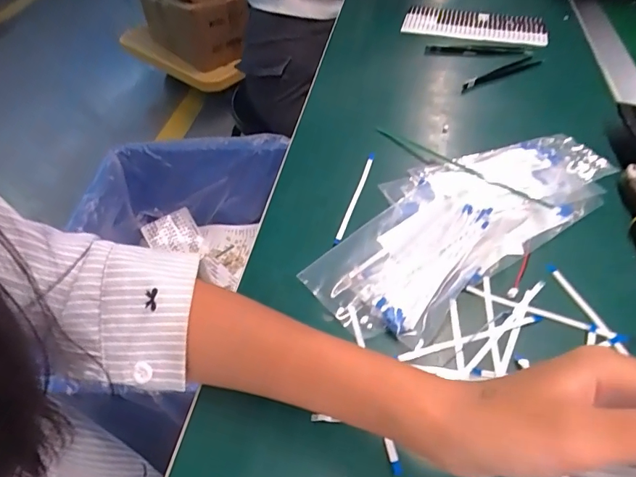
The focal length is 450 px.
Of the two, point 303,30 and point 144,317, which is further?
point 303,30

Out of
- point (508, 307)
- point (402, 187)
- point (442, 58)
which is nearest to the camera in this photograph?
point (508, 307)

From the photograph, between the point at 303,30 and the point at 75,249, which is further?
the point at 303,30

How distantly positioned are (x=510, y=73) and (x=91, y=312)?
0.52m

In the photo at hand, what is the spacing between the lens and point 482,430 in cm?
18.3

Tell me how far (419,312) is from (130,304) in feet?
0.63

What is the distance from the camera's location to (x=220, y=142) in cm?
68.7

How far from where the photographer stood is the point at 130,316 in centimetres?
26.4

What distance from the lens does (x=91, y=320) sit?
0.864ft

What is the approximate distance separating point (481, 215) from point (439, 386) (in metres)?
0.19

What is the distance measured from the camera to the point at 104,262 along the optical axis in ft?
0.89

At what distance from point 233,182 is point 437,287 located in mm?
457

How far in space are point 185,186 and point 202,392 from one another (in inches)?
19.24

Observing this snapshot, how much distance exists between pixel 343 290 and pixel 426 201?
0.11 metres

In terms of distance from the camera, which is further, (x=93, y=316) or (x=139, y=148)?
(x=139, y=148)

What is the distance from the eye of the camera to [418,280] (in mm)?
333

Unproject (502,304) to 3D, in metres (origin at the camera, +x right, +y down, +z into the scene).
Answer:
(0.137, 0.048, 0.329)

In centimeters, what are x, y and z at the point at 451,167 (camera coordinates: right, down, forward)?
(12.5, -6.6, 41.8)

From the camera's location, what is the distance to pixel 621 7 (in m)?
0.74

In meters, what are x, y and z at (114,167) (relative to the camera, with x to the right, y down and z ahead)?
(-0.308, -0.107, 0.676)

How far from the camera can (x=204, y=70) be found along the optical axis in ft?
4.61

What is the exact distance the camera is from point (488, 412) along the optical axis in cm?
18.3

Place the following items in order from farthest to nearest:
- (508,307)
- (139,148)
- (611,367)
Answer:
(139,148) > (508,307) > (611,367)
